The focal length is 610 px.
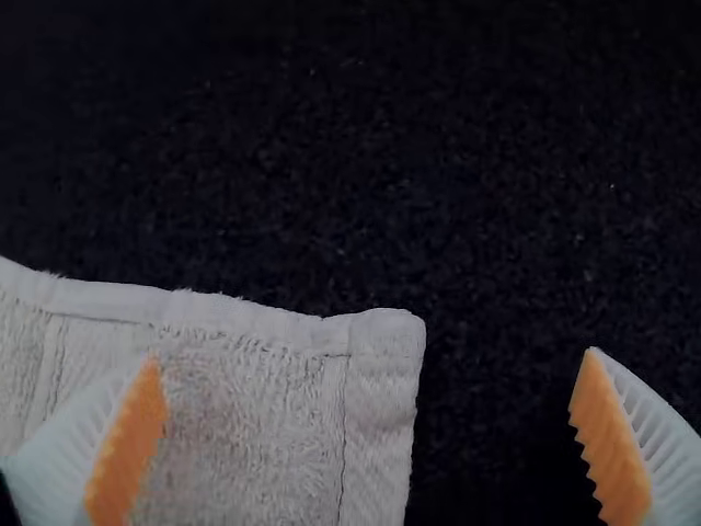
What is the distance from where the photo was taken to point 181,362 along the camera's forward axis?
12.0 cm

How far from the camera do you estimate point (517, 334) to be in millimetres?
121

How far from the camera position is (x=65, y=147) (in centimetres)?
15.3

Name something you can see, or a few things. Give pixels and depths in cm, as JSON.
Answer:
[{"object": "towel", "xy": [264, 382], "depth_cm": 11.6}]

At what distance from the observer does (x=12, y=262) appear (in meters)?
0.138

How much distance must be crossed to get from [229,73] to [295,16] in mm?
27

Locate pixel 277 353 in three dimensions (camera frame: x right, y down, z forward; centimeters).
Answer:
(-1.6, 1.6, 11.9)

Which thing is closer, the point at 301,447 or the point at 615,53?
the point at 301,447

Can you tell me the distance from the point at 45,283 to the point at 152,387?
0.050 m

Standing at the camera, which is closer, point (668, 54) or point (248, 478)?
point (248, 478)

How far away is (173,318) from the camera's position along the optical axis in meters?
0.125

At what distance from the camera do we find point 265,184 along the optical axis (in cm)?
14.0

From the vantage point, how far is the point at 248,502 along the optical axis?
0.353 feet

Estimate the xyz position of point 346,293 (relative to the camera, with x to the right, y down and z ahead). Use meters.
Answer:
(-0.002, 0.004, 0.127)

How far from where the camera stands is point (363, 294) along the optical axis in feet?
0.416

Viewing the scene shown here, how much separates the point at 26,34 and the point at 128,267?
12.5 centimetres

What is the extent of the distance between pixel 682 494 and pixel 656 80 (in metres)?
0.115

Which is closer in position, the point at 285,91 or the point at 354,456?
the point at 354,456
